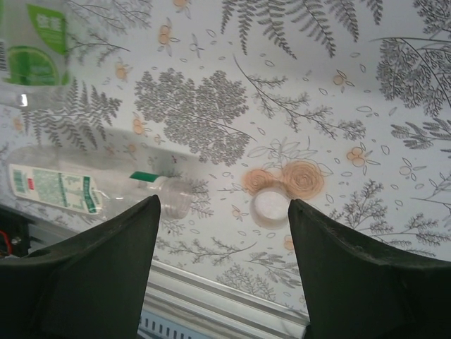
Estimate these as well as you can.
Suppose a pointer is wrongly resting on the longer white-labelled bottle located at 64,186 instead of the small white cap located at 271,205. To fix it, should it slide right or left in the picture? right
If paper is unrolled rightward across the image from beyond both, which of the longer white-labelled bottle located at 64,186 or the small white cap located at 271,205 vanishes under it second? the small white cap
